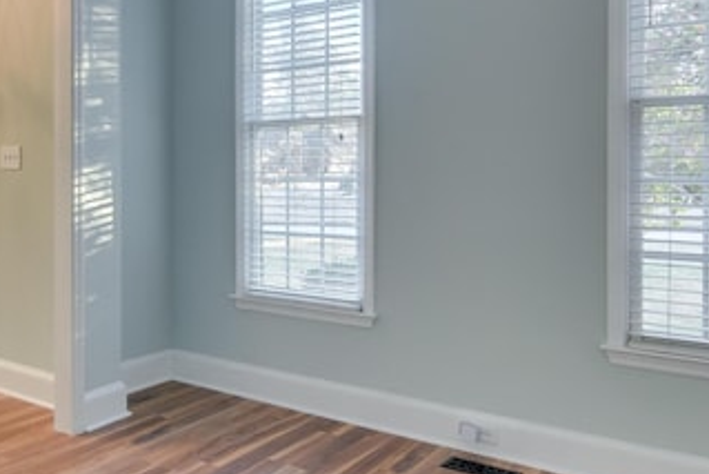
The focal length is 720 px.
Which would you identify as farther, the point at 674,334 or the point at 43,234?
the point at 43,234

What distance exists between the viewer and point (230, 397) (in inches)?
157

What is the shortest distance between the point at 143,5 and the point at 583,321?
2790 mm

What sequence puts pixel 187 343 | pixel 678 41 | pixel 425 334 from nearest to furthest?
pixel 678 41
pixel 425 334
pixel 187 343

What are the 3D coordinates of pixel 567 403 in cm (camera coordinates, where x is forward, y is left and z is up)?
(320, -84, -67)

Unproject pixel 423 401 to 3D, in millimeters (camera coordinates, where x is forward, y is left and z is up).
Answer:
(3508, -295, -750)

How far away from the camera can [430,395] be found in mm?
3499

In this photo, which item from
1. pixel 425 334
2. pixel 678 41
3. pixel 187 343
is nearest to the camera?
pixel 678 41

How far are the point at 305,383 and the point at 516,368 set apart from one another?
1089 millimetres

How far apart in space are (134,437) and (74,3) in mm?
2068

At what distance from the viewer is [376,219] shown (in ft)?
11.6

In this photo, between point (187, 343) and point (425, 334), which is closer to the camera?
point (425, 334)

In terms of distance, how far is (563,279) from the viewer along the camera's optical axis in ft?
10.4

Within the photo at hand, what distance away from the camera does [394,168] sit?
349 cm

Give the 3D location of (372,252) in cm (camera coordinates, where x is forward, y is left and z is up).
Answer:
(356, -7, -7)

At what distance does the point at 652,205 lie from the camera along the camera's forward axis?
9.84ft

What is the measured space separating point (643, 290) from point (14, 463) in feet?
8.71

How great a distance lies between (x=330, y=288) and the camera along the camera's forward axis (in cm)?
373

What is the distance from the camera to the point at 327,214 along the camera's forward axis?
12.2 ft

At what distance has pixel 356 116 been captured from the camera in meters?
3.56

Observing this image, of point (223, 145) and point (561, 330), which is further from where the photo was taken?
point (223, 145)

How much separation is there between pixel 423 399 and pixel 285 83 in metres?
1.70

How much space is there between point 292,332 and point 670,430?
1726 mm
